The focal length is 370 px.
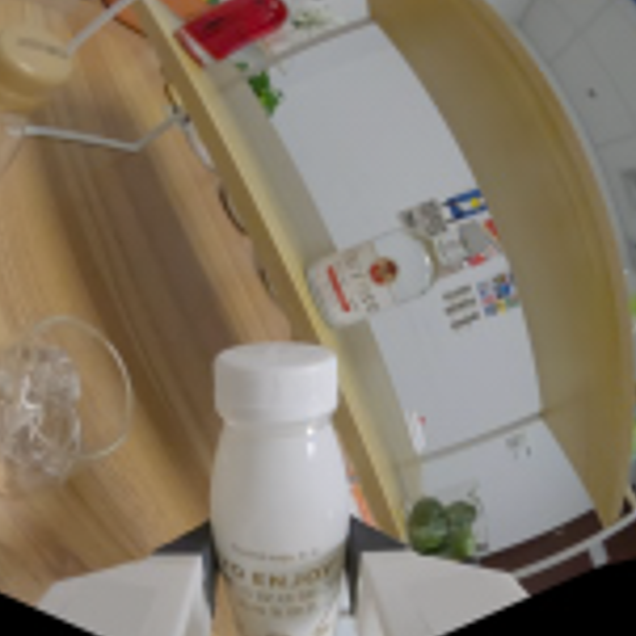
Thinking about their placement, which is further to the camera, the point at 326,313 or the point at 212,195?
the point at 212,195

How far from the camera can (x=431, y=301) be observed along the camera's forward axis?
198.1cm

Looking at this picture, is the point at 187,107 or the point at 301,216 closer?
the point at 187,107

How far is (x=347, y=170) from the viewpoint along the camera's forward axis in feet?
6.221

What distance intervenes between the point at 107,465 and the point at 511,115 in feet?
1.128

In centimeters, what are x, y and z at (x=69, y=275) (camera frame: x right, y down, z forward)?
(-18.2, -3.5, 22.7)

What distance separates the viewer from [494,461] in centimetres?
213.2

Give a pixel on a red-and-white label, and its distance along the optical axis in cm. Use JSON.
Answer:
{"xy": [376, 271], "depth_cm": 18.1}

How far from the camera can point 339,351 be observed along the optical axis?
201 millimetres

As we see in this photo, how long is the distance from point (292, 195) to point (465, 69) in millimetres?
165

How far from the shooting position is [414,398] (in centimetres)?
212.3

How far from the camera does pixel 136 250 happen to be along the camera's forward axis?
319 mm

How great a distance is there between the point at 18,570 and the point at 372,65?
230.7cm

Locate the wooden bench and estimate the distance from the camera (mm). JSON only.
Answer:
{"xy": [115, 271], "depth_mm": 280}

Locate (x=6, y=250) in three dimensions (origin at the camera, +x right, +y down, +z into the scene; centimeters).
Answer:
(-20.2, -5.0, 17.5)

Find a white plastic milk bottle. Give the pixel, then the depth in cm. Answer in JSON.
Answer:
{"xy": [280, 503], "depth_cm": 8.7}

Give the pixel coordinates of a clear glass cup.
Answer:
[35,406]

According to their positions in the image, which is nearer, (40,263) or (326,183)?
(40,263)

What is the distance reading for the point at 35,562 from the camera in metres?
0.117

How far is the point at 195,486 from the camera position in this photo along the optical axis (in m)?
0.272

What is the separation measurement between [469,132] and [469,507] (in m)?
0.288
